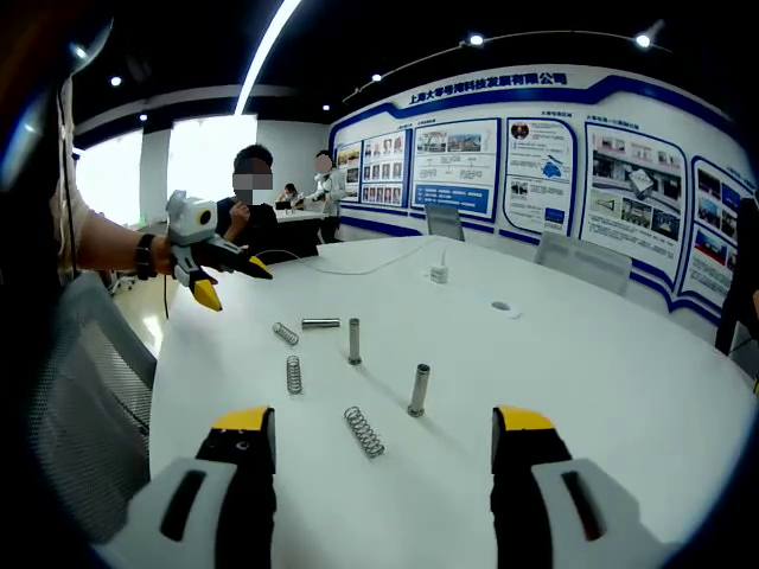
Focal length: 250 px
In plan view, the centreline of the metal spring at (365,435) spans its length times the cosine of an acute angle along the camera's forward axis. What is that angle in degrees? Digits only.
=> 29
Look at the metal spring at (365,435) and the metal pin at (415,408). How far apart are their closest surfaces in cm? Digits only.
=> 4.3
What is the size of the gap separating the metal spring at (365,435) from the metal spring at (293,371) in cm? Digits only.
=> 5.5
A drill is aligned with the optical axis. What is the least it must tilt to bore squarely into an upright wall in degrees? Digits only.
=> 20
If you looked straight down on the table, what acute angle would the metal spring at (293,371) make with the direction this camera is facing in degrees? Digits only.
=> 19
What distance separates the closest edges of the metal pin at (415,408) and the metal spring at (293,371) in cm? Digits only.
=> 11.2
